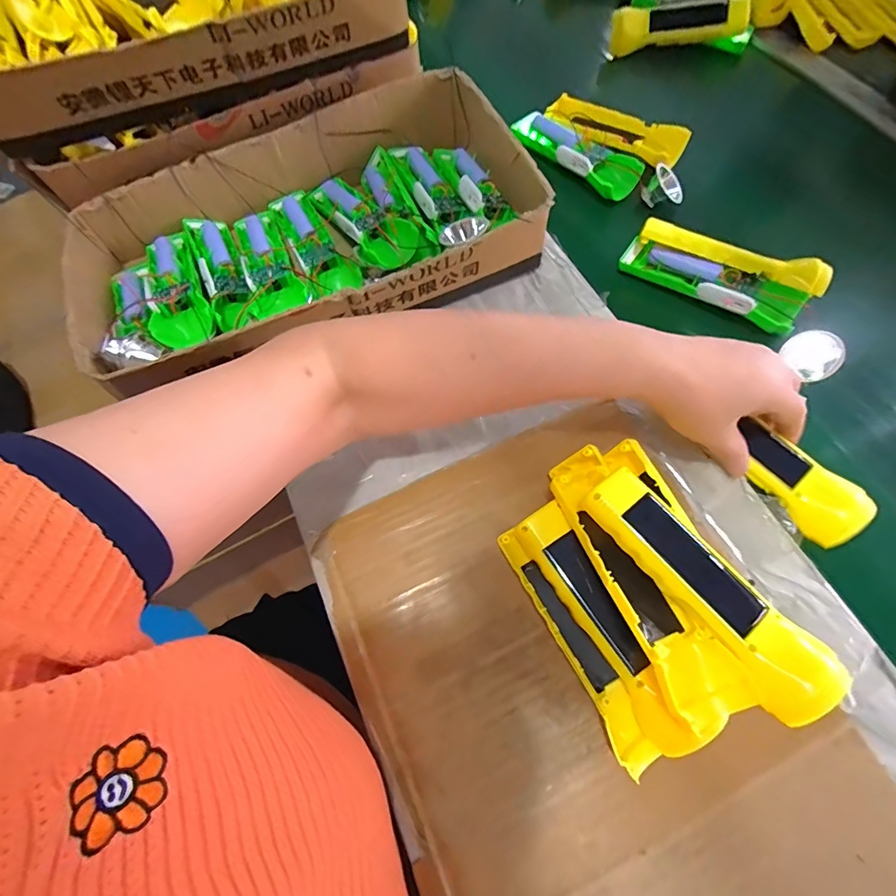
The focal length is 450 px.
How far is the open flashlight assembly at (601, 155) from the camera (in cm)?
51.3
